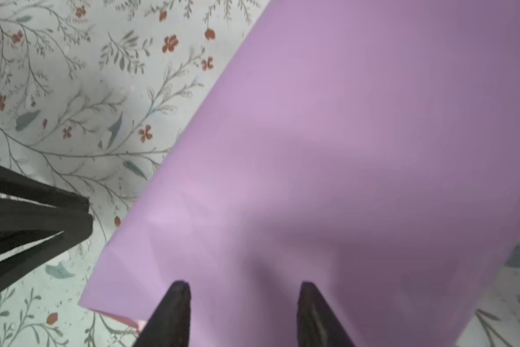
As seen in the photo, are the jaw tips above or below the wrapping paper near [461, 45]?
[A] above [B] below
B
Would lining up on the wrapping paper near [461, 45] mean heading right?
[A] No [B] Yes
B
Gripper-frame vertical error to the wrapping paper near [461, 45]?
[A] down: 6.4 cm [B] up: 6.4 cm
B
